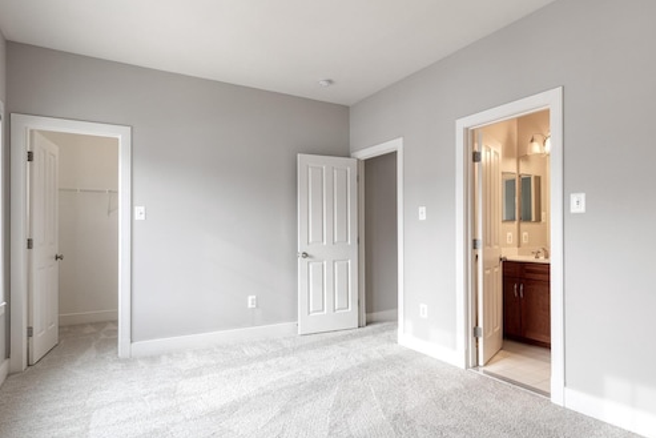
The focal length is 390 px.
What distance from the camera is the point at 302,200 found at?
4270 millimetres

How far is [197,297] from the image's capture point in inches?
148

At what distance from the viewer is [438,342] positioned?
3517 mm

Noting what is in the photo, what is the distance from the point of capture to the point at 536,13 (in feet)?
9.11

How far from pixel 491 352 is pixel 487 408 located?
1062 millimetres

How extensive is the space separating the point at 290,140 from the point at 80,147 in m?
2.67

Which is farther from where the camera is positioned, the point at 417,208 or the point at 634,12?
the point at 417,208

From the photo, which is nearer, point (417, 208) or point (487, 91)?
point (487, 91)

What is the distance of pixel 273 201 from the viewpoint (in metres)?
4.22

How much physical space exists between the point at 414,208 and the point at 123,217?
268 cm

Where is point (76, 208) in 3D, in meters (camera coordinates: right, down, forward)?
(-3.12, -0.13, 4.71)

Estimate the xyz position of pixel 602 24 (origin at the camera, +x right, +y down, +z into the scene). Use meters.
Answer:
(1.61, -1.15, 2.43)

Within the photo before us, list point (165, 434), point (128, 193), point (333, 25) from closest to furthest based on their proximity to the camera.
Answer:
point (165, 434)
point (333, 25)
point (128, 193)

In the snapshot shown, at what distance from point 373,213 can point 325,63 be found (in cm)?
209

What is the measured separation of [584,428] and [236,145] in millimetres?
3561

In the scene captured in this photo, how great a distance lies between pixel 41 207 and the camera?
134 inches

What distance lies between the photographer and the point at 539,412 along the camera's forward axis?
249 centimetres

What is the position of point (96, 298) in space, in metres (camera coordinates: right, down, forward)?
(-2.91, 1.00, 4.76)

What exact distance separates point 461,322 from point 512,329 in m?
1.17

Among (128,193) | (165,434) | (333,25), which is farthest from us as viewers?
(128,193)

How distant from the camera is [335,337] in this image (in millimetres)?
4156

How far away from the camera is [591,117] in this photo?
2.47m
